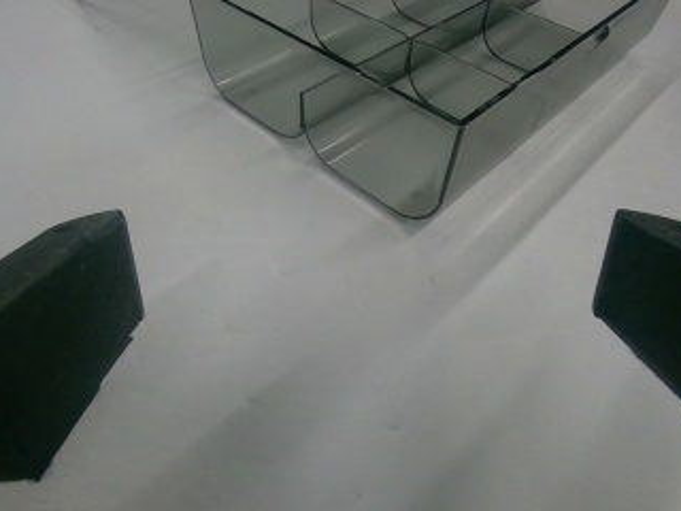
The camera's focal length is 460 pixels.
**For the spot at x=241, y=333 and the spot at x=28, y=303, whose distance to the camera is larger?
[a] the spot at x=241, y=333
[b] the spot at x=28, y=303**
a

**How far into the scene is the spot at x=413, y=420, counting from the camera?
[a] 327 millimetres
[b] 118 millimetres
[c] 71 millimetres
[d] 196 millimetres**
b

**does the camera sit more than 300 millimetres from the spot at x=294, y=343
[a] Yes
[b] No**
b

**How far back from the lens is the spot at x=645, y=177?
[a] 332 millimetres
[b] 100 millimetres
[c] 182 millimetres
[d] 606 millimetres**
c

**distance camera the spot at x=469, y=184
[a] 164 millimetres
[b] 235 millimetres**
a

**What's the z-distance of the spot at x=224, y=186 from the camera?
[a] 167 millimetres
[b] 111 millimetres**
a

